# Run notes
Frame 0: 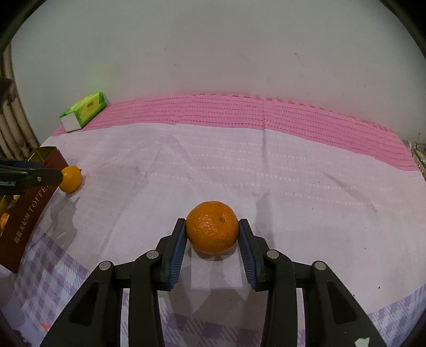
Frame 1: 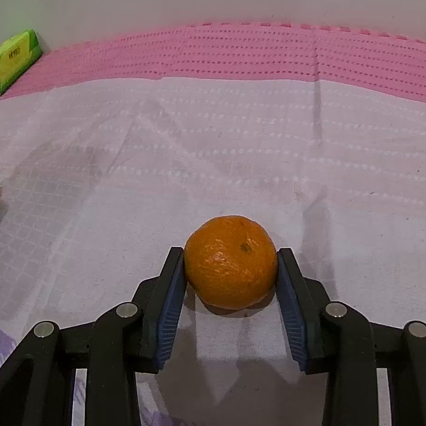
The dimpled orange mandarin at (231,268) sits one hundred one millimetres from the camera.
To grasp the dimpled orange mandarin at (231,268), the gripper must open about thirty-seven millimetres.
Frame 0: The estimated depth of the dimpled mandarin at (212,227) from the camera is one hundred two millimetres.
